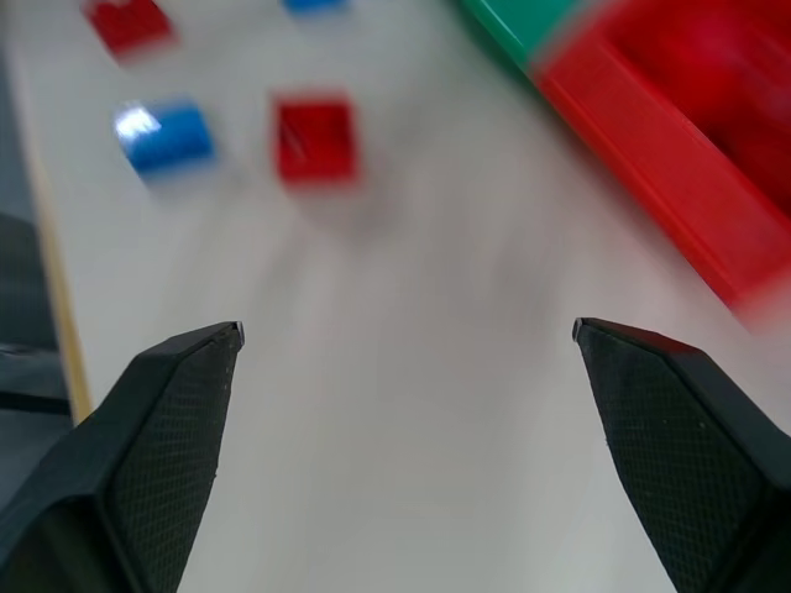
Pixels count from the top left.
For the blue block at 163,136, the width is 1.3 in.
